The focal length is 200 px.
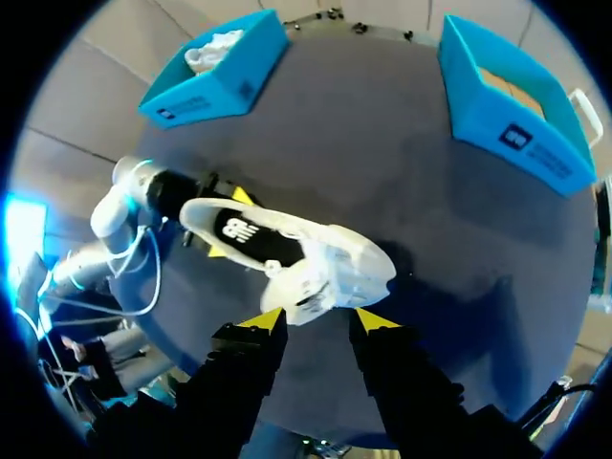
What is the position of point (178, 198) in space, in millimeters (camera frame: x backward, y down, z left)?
(-244, -55, 212)

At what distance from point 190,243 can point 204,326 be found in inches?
7.14

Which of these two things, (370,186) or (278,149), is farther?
(278,149)

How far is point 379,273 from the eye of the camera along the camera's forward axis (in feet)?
0.716

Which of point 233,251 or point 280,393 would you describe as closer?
point 233,251

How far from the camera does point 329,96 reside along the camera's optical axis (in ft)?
1.058

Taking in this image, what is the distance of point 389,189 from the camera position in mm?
286

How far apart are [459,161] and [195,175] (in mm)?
523

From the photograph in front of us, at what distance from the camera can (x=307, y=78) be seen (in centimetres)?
33.8

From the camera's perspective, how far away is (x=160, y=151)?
1.403 feet

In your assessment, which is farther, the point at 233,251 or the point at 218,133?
the point at 218,133

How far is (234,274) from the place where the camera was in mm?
326

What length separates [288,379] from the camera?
0.288 m

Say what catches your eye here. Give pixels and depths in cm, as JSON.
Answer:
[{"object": "shoe", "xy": [288, 249], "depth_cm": 27.6}]

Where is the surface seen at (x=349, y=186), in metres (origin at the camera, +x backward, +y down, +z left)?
(-0.299, -0.074, -0.045)

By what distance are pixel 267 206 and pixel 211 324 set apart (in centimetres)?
25.8

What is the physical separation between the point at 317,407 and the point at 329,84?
0.628 metres

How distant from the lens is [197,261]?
0.347 metres
